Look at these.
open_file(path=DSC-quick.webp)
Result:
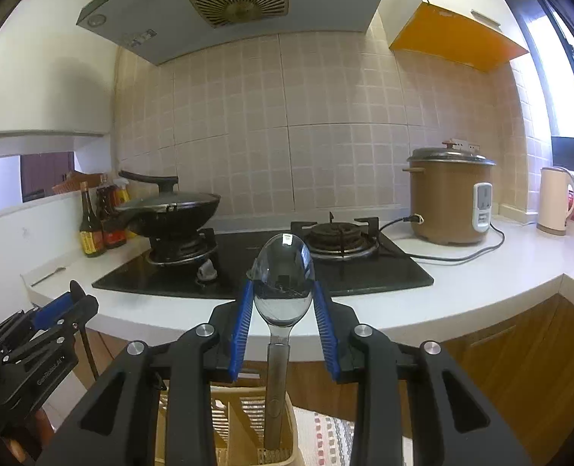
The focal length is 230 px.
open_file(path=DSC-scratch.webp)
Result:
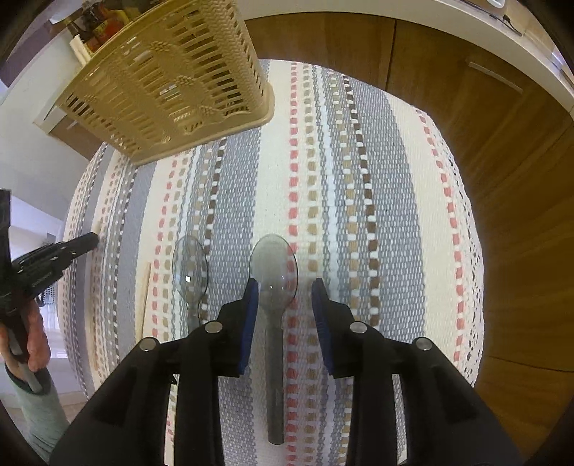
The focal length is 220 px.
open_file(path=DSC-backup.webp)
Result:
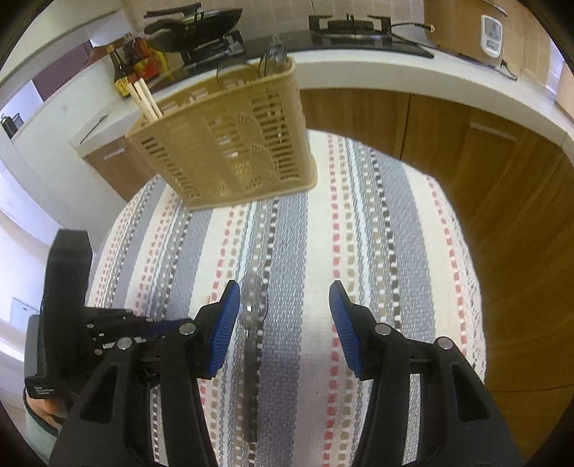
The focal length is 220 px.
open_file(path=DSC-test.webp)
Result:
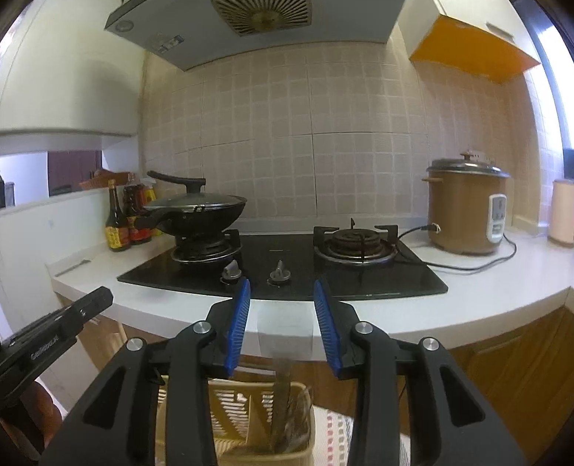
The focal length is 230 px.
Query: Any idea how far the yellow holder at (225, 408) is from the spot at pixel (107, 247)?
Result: 34.1 inches
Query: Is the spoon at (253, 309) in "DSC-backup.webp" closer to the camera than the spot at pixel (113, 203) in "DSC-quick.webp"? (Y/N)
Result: Y
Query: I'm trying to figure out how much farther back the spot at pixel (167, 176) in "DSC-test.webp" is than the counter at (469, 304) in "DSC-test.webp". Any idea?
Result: 11.1 inches
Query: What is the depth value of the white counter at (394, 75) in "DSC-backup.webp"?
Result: 9.6 inches
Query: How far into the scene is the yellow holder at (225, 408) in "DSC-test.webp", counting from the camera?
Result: 6.8 inches
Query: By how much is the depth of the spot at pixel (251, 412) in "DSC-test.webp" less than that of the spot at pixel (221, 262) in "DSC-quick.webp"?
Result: 14.0 inches
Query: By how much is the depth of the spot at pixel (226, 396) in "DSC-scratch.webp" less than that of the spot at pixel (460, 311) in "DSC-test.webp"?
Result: 5.0 inches
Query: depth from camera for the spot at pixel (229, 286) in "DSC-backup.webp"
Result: 4.5 inches
